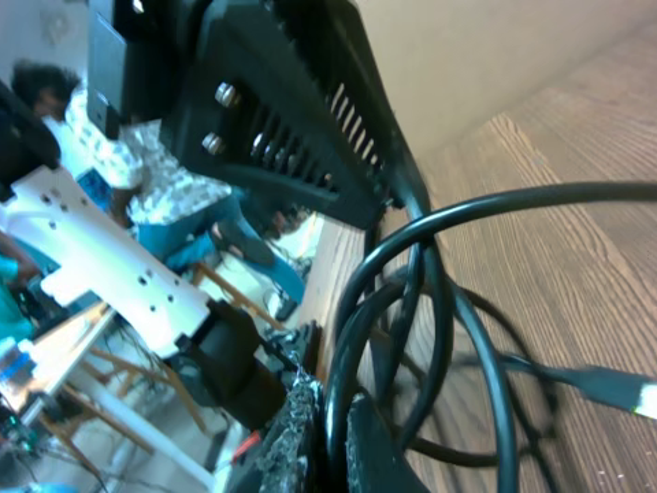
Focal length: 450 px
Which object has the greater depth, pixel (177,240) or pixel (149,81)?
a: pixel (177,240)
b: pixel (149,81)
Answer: a
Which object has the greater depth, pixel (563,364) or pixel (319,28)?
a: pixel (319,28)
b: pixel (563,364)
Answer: b
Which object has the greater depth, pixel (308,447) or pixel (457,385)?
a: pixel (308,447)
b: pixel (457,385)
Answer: b
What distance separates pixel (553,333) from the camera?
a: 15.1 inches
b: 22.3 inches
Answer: a
